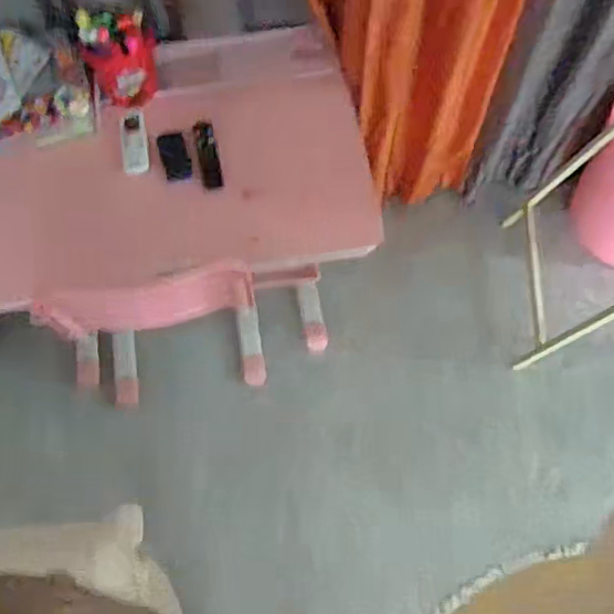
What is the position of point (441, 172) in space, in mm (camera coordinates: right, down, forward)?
(366, -366, 1796)

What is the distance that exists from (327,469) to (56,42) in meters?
1.10

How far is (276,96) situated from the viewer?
4.236 feet

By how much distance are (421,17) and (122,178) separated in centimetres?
68.5

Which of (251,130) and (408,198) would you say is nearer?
(251,130)

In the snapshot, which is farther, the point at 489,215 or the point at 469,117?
the point at 489,215

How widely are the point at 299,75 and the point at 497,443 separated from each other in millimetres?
966

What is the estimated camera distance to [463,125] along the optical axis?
1661 millimetres

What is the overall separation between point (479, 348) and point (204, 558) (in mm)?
872

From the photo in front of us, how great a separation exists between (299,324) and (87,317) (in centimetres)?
61.3

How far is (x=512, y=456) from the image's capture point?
156.8 centimetres

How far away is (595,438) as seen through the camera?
165.5 centimetres

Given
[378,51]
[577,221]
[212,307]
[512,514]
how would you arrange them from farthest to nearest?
[577,221] → [512,514] → [378,51] → [212,307]

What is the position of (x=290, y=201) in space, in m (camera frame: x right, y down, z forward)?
(-0.031, -0.198, 1.220)

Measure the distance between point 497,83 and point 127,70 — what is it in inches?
33.81

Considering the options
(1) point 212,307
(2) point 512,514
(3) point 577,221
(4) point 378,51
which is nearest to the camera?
(1) point 212,307

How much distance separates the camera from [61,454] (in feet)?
4.84

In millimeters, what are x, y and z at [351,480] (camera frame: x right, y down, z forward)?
(109, 427, 1546)

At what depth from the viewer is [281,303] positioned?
165.3 cm

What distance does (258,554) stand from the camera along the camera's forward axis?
149.7cm

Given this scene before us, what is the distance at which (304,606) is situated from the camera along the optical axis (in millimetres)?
1442

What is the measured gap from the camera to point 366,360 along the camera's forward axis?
1655 millimetres

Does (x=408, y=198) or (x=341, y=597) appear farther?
(x=408, y=198)
